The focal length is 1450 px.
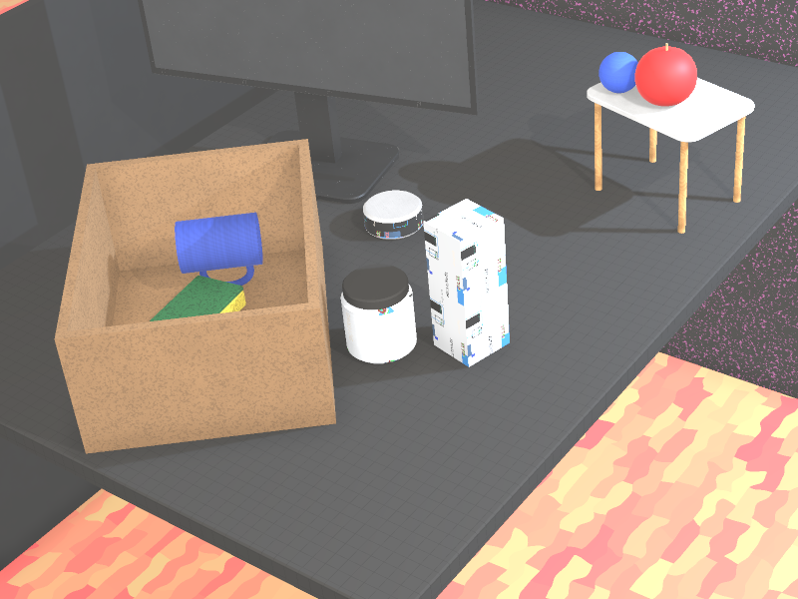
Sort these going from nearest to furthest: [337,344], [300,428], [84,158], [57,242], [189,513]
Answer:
1. [189,513]
2. [300,428]
3. [337,344]
4. [57,242]
5. [84,158]

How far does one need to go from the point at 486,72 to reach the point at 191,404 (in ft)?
3.26

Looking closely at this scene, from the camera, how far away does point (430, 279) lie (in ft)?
5.84

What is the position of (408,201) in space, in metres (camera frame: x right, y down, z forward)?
(0.014, -0.140, 2.069)

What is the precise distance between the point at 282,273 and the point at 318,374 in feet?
1.13

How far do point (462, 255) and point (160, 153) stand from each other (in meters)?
1.01

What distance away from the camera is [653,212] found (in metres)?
2.06

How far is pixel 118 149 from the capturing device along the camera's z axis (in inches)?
97.57

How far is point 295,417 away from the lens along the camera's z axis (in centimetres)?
172.3

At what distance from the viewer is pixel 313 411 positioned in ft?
5.64

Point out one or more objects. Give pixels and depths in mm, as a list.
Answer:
- ball (618, 72): 1985 mm
- mug (219, 245): 1911 mm

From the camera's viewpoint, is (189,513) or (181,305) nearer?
(189,513)

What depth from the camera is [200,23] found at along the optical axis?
2.17 meters

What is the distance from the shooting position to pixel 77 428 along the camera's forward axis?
1.77 m

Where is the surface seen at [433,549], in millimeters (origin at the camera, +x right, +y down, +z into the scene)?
(37, 267, 1548)

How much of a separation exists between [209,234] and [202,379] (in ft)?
0.97

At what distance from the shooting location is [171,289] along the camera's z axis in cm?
199.4

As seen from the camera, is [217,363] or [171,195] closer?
[217,363]
